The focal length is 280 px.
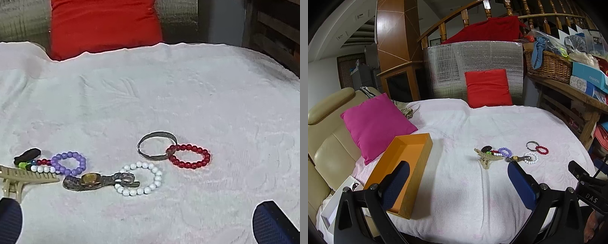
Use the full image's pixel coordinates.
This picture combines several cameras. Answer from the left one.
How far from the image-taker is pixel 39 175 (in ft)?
1.274

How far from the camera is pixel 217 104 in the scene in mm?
540

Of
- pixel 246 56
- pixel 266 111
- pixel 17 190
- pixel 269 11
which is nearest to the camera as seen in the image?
pixel 17 190

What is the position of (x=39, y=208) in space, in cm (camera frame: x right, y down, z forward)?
(-15.2, 12.1, 35.2)

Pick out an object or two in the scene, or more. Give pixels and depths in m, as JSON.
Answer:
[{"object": "square red cushion", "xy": [106, 7], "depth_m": 0.942}]

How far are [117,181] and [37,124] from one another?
234mm

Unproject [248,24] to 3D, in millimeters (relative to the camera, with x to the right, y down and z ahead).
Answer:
(460, -445, 1174)

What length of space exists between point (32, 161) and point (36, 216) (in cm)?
11.2

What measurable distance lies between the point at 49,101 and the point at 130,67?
0.232 meters

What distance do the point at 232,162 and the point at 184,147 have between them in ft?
0.268

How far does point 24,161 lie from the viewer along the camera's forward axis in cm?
41.8

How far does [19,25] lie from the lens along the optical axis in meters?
1.105

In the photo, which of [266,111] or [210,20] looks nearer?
[266,111]

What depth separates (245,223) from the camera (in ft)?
1.050

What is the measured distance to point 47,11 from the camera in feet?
3.567

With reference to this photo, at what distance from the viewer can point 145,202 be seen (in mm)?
357

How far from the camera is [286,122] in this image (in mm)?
485

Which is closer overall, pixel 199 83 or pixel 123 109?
pixel 123 109
